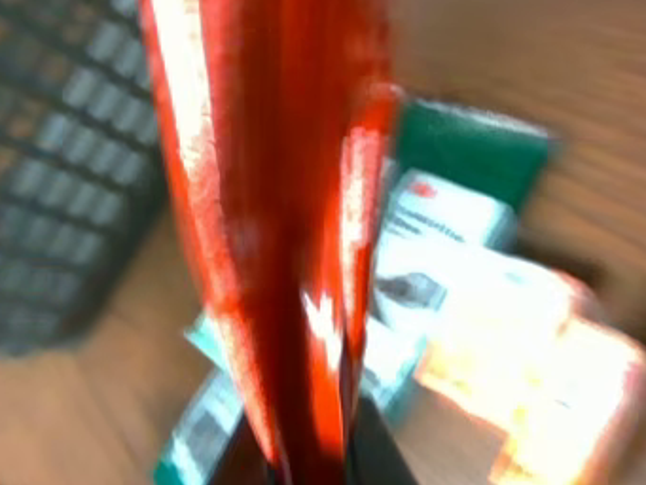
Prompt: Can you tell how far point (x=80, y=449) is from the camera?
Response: Roughly 47.9 cm

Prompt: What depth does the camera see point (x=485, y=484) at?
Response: Roughly 29.5 cm

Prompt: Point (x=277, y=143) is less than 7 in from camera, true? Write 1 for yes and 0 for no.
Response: 1

